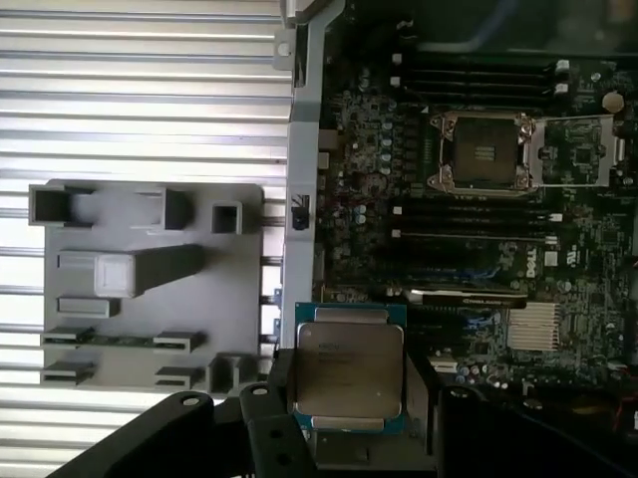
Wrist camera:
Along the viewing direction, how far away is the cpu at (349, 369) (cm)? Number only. 15.7
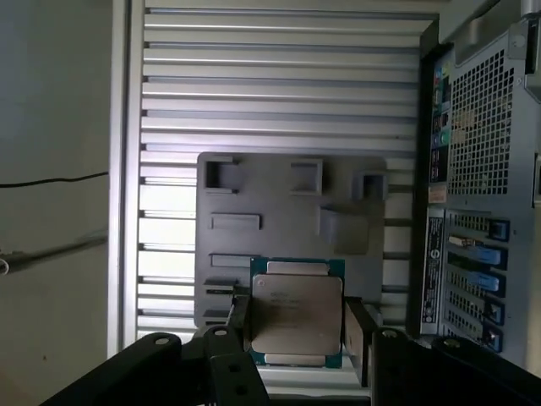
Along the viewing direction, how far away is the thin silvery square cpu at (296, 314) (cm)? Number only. 15.7
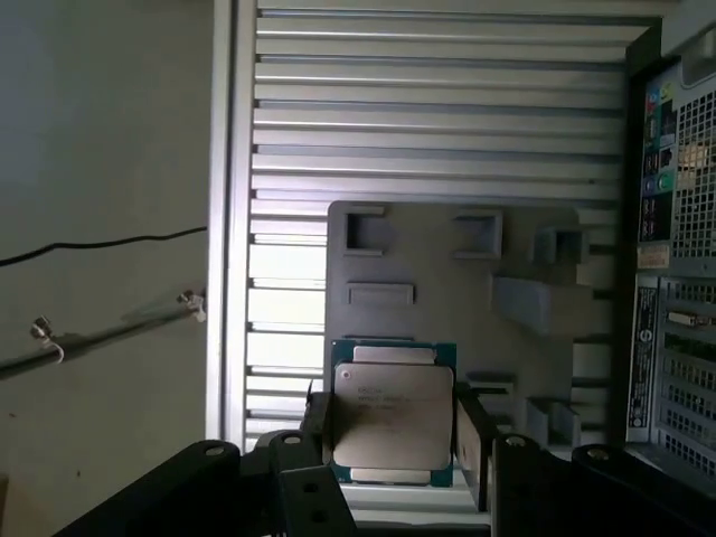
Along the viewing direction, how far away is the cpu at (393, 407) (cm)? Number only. 15.8
